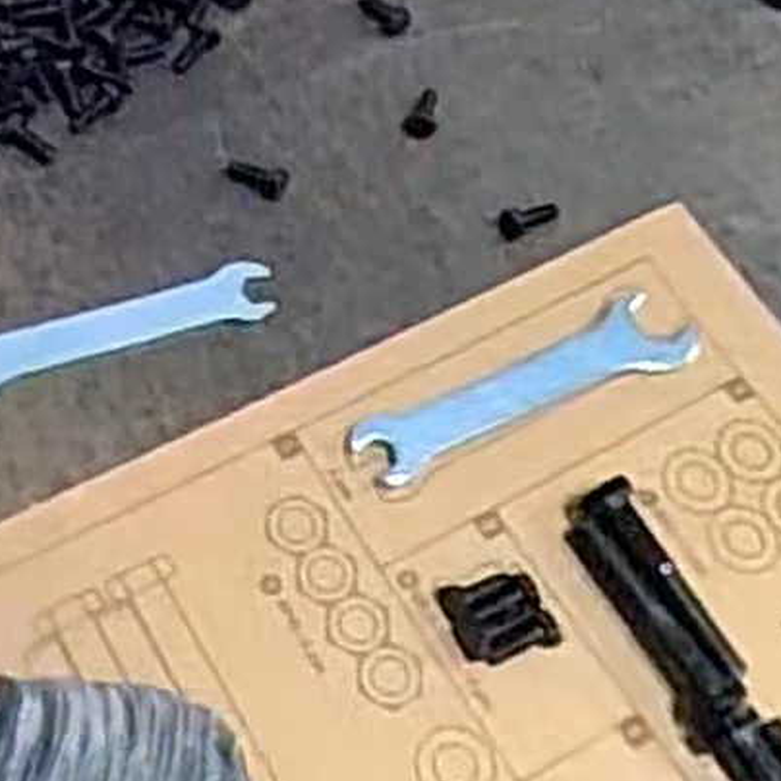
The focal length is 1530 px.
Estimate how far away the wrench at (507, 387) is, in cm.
44.9
